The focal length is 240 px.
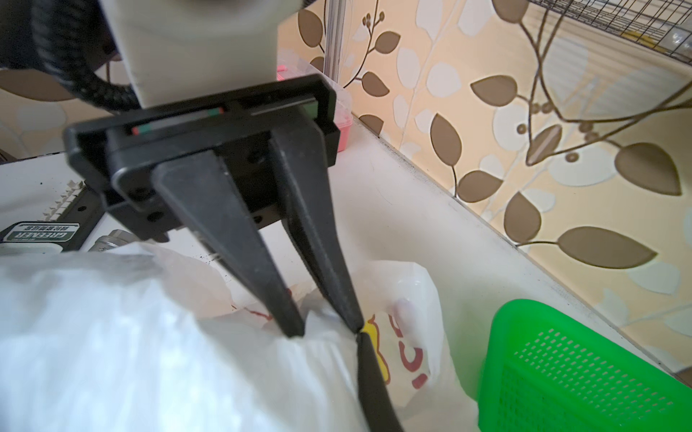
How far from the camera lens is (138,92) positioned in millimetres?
90

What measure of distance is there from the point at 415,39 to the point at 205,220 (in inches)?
23.36

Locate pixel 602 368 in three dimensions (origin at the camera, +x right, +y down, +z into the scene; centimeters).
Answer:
(30.9, 18.1, 29.8)

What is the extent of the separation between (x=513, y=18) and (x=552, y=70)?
102 millimetres

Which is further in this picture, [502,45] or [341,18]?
[341,18]

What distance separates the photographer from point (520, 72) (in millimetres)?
404

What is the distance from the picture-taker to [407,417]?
12.0 centimetres

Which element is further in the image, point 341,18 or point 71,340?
point 341,18

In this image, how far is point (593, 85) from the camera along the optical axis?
0.350 meters

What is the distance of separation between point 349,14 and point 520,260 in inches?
26.46

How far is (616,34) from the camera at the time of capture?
1.039 feet

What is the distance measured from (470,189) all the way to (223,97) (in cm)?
54.2

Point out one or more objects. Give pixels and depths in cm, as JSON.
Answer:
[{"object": "bag", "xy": [149, 356], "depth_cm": 5.2}]

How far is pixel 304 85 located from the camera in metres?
0.118

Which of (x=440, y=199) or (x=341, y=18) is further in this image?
(x=341, y=18)

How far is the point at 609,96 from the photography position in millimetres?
344

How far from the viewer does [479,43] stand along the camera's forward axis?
1.437 feet

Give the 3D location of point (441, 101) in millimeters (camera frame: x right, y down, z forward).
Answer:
(193, -221, 520)
